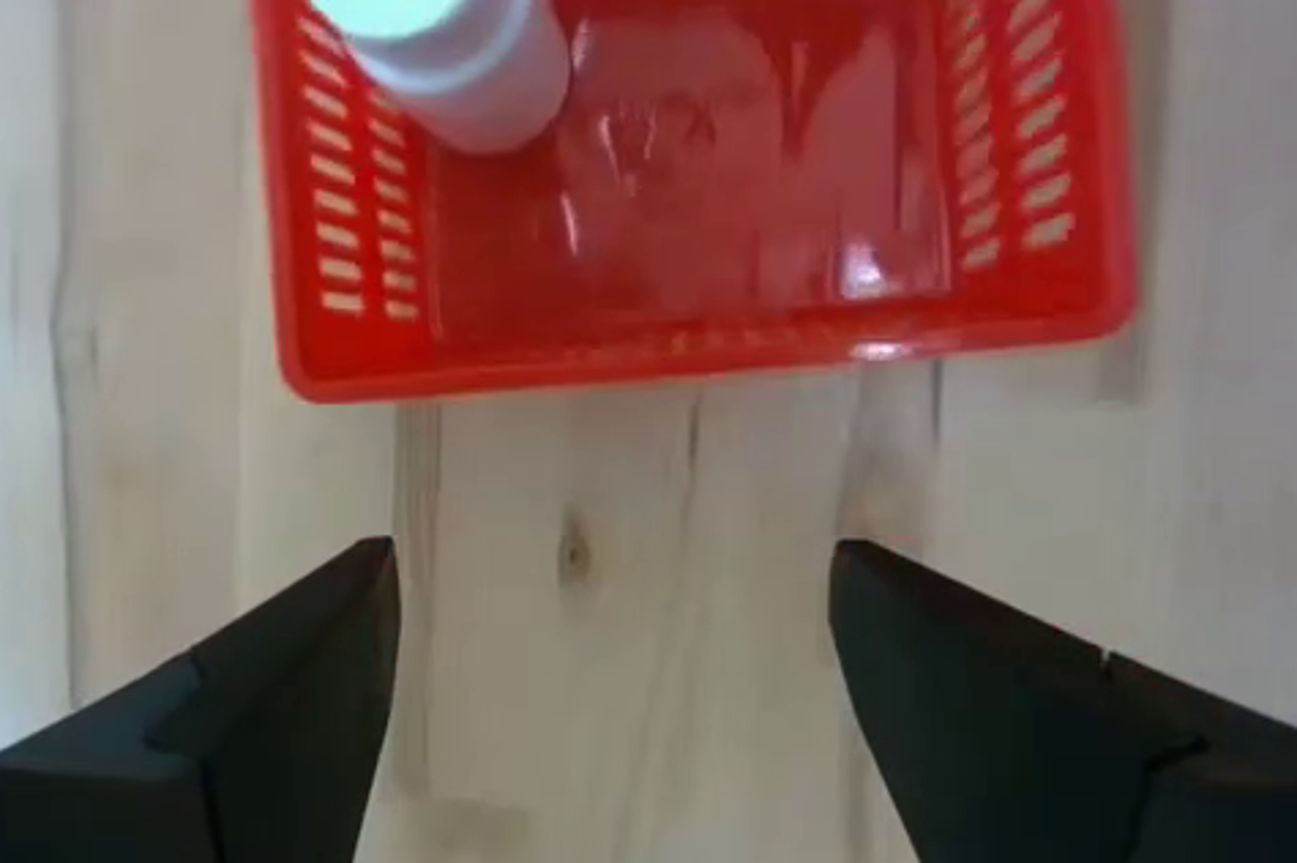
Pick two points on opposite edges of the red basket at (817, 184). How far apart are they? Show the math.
True size ≈ 15.2 cm
Edge pixels: (266, 165), (1124, 110)
Size in the image = √((1124 - 266)² + (165 - 110)²) = 860 px
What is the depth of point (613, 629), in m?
0.223
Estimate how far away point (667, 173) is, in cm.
21.4
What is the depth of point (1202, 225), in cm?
19.6
